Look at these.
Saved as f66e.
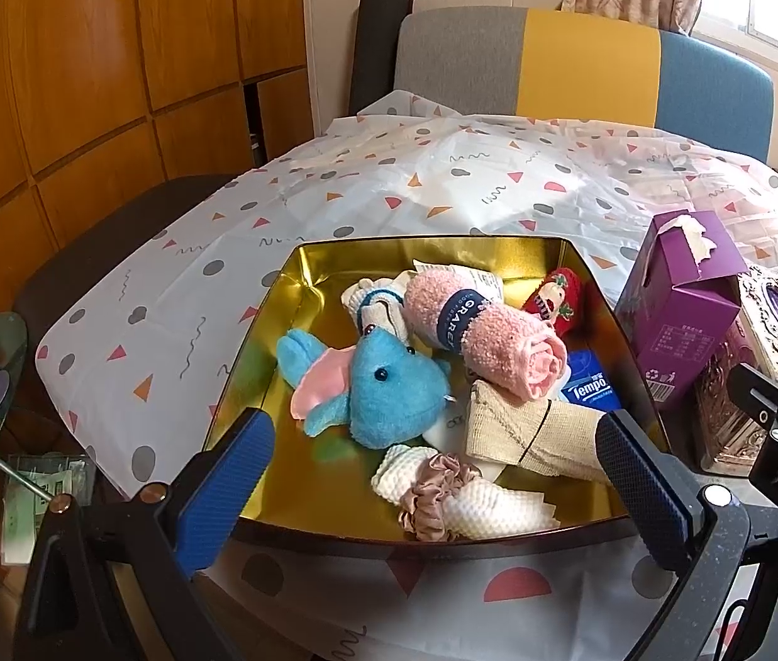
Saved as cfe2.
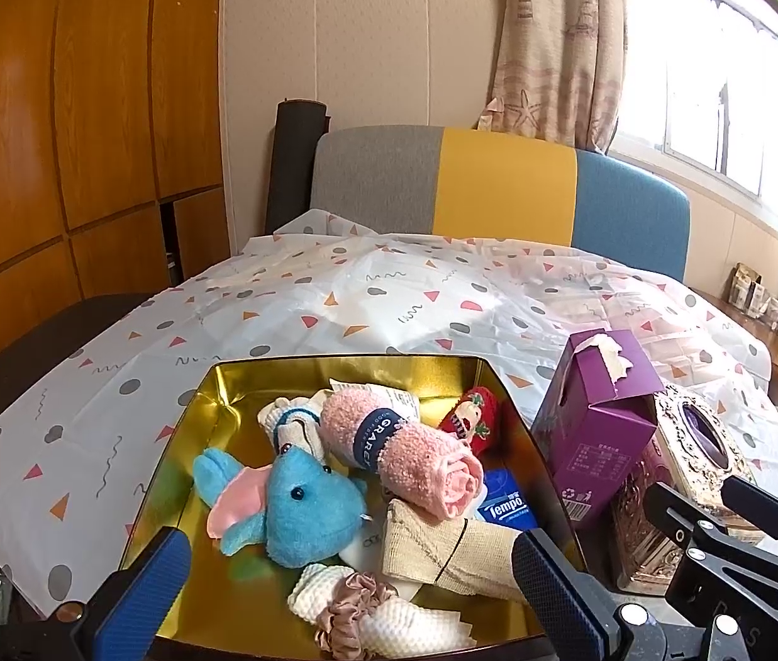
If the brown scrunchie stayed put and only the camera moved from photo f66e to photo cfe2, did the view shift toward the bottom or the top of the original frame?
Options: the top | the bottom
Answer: the top
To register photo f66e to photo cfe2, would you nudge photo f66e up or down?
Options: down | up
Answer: down
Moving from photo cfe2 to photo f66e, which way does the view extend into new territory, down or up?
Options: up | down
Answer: down
